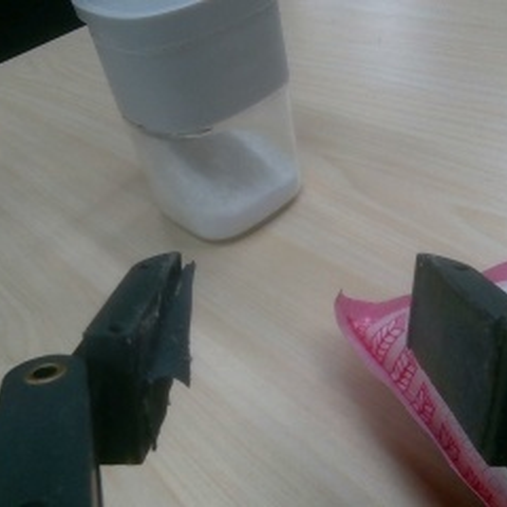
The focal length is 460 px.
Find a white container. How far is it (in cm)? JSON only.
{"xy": [191, 53], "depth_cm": 17.5}
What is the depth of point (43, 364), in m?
0.065
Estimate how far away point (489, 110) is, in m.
0.291
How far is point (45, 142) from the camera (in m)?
0.365
